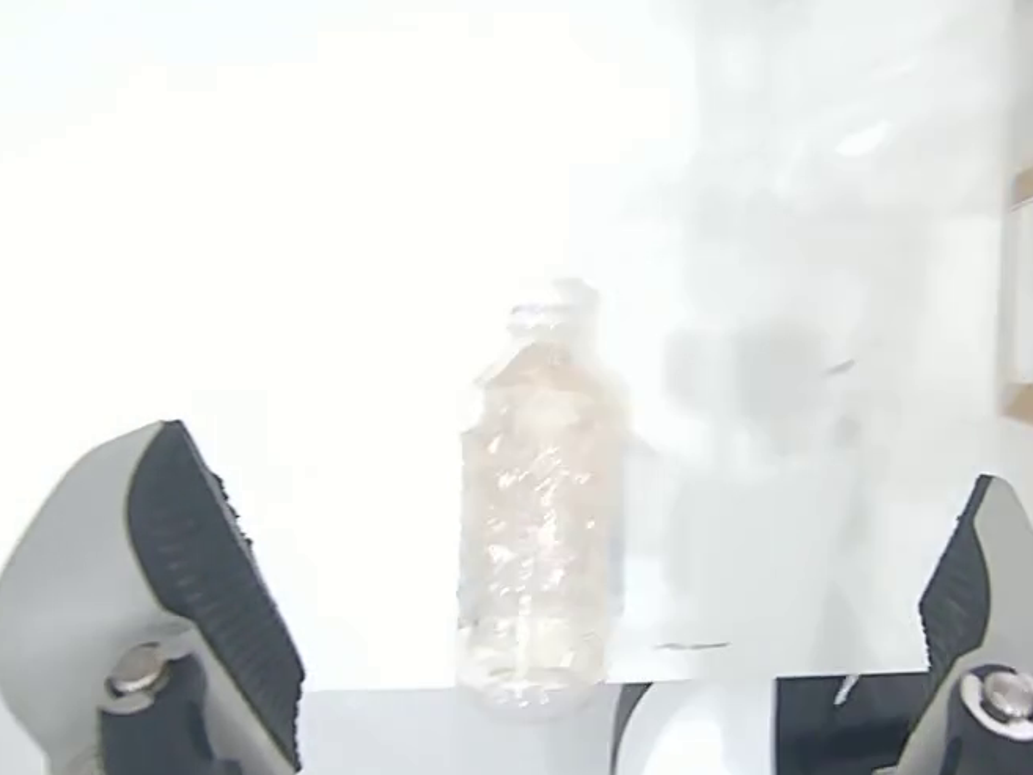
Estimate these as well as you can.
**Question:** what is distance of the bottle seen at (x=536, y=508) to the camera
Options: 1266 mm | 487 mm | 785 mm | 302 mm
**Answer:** 302 mm

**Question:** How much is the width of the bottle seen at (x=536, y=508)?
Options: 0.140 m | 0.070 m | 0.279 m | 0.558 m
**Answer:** 0.070 m

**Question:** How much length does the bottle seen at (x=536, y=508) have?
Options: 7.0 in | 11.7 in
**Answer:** 7.0 in

